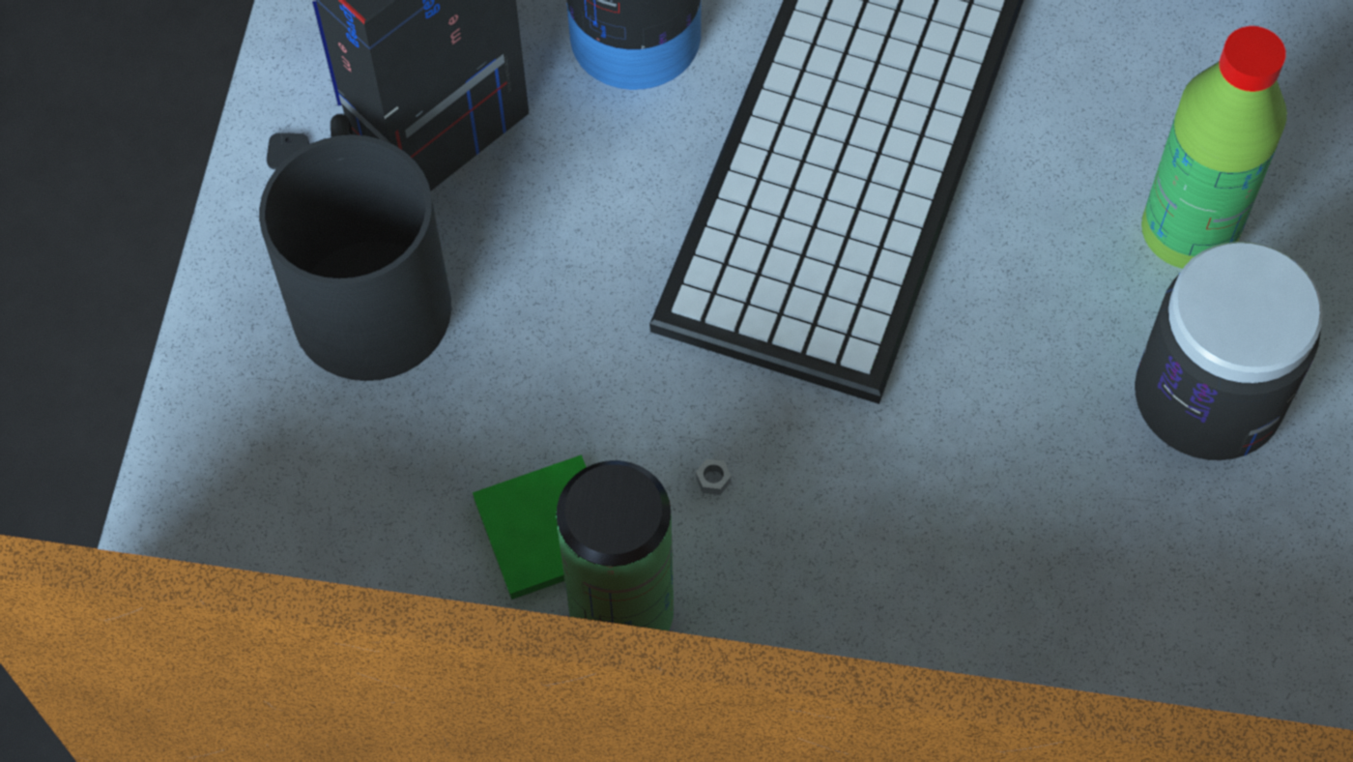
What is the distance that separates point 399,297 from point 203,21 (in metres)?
1.357

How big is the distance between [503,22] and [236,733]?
393mm

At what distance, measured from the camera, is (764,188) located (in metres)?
1.302

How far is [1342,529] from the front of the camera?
122.6 cm

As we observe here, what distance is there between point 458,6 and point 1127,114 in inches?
15.43

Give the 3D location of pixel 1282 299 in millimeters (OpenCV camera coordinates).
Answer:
(299, -40, 1169)

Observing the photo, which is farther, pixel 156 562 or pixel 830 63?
pixel 830 63

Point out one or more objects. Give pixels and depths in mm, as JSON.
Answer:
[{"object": "can", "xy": [617, 545], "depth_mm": 1081}, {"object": "jar", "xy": [1228, 350], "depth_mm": 1157}]

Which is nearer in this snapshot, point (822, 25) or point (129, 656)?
point (129, 656)

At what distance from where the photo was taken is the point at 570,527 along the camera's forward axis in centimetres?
108.5

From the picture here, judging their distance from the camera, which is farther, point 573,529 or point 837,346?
point 837,346

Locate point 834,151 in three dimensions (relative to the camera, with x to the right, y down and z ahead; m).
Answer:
(0.088, -0.127, 1.312)

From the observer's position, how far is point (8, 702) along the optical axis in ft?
7.019

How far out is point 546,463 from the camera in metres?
1.247

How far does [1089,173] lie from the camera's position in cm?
132.4

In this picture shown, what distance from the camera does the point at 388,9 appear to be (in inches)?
45.77

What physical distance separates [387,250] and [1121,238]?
404mm

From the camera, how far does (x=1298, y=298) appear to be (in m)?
1.169
